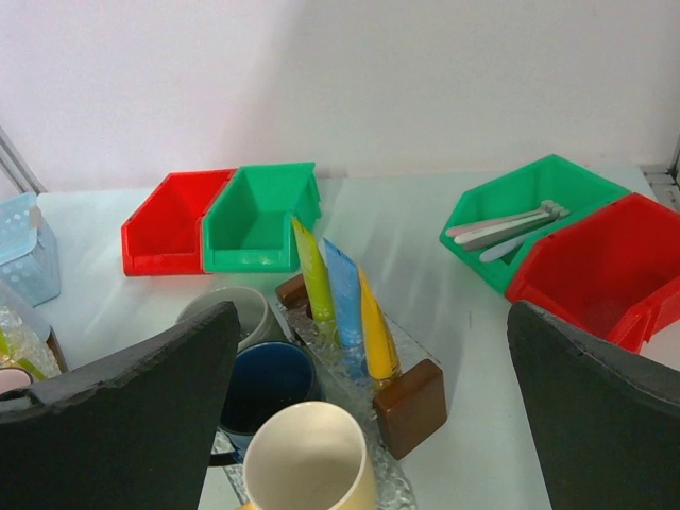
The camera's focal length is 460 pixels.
Between the spot at <0, 356> and the spot at <211, 52>, the greater distance from the camera belongs to the spot at <211, 52>.
In this image, the depth of the spot at <69, 206> is roughly 87.1 centimeters.
Straight-line distance, the spot at <0, 356> to the spot at <386, 200>: 48.2 centimeters.
From the camera's viewpoint, the farther of the spot at <386, 200> and the spot at <621, 352> is the spot at <386, 200>.
The camera sees the spot at <206, 22> at a depth of 68.2 centimeters.
From where the picture was taken, the spot at <238, 435> is about 33.0 centimeters away.
The distance from the spot at <69, 206> to the spot at <206, 22> is 43.5 centimeters.
